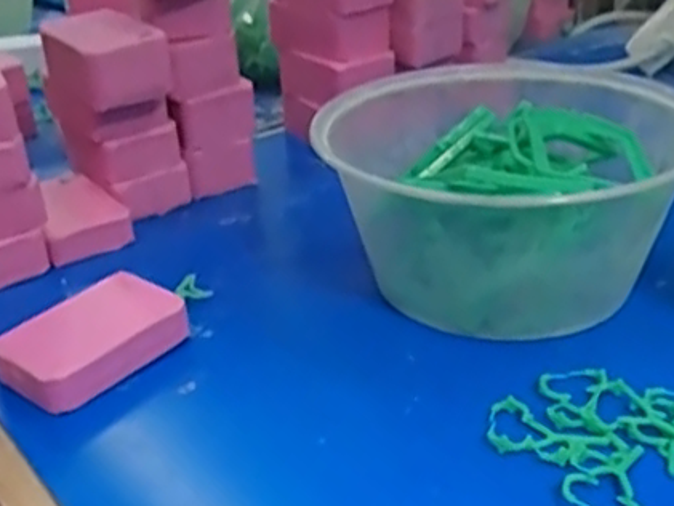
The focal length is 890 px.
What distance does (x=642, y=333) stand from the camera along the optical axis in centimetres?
37.2

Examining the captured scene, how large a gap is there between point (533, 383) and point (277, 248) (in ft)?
0.56

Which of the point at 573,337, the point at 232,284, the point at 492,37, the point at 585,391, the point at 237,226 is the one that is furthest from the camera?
the point at 492,37

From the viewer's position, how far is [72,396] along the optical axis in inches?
13.41

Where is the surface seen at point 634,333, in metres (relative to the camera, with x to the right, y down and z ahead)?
(0.124, 0.034, 0.372)

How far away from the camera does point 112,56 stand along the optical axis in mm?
426

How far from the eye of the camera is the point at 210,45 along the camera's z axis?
18.91 inches

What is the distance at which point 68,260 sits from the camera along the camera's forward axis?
44.9 centimetres

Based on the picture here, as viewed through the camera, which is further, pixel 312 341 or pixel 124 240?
pixel 124 240

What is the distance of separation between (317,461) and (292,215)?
0.695 feet

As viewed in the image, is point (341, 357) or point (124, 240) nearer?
point (341, 357)

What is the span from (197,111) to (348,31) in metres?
0.10

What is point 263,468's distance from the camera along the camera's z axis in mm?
311

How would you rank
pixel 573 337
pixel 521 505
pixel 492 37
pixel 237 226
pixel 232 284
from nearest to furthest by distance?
pixel 521 505 → pixel 573 337 → pixel 232 284 → pixel 237 226 → pixel 492 37

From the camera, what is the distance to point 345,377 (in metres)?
0.36

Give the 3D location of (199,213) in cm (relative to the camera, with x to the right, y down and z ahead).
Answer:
(-7.8, -2.2, 50.1)

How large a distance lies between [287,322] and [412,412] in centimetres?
8.7

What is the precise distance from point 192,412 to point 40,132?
37.4 centimetres

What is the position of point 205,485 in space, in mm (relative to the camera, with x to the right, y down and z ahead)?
(-44, 79, 301)

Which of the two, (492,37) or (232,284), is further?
(492,37)

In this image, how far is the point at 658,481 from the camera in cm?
29.3

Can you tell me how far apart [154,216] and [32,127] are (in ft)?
0.64

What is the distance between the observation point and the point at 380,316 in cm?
39.5
